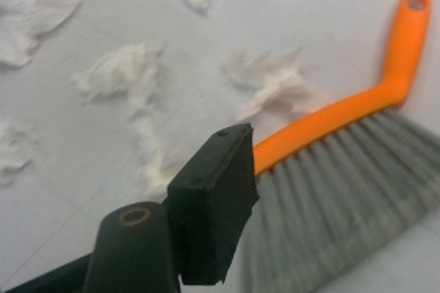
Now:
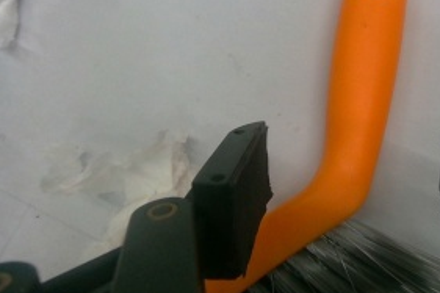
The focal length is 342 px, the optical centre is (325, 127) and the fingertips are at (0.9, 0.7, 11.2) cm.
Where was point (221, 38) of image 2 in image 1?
[323, 25]
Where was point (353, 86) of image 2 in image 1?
[400, 48]
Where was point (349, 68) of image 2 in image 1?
[399, 40]
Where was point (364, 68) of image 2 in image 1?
[407, 40]
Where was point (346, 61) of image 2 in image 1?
[397, 37]
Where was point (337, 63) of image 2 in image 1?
[392, 38]
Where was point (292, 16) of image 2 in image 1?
[364, 21]
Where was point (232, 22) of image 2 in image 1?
[330, 19]
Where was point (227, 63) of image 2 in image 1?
[326, 36]
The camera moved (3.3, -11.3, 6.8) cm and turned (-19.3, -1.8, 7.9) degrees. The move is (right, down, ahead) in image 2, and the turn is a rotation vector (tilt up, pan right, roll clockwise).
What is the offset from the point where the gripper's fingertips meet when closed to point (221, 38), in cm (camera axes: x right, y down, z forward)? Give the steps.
Match in image 1: (323, 25)
Lens distortion: small
With the camera's turn undone = (323, 25) rotated by (19.3, 1.8, -7.9) degrees = (309, -119)
Parallax in y = -119 - 38 = -157 px
Pixels from centre = -119 - 127 = -246 px
Depth = (focal length × move down - pixels from centre × move ahead) / parallax = (342 × (-11.3) - (-246) × 6.8) / (-157) = (-3864.6 - (-1672.8)) / (-157) = -2191.8 / (-157) = 14.0 cm
Right of the camera = (x - centre x) × depth / focal length = (221 - 325) × 14.0 / 342 = -4.3 cm
Down from the camera = (y - centre y) × depth / focal length = (38 - 127) × 14.0 / 342 = -3.6 cm
From the fingertips = (right, down, depth) - fingertips = (-4.3, -3.6, 14.0) - (0.9, 0.7, 11.2) = (-5.2, -4.3, 2.8) cm
If I closed now, would that point be between the fingertips? no
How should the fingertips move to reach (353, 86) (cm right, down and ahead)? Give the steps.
Match in image 1: (400, 48)
Lens distortion: small
With the camera's turn undone = (400, 48) rotated by (19.3, 1.8, -7.9) degrees = (402, -103)
Parallax in y = -103 - 86 = -189 px
Pixels from centre = -103 - 127 = -230 px
Depth = (focal length × move down - pixels from centre × move ahead) / parallax = (342 × (-11.3) - (-230) × 6.8) / (-189) = (-3864.6 - (-1564)) / (-189) = -2300.6 / (-189) = 12.2 cm
Right of the camera = (x - centre x) × depth / focal length = (353 - 325) × 12.2 / 342 = 1.0 cm
Down from the camera = (y - centre y) × depth / focal length = (86 - 127) × 12.2 / 342 = -1.5 cm
From the fingertips = (right, down, depth) - fingertips = (1.0, -1.5, 12.2) - (0.9, 0.7, 11.2) = (0.1, -2.2, 1.0) cm
If I closed now, would that point be between the fingertips? no
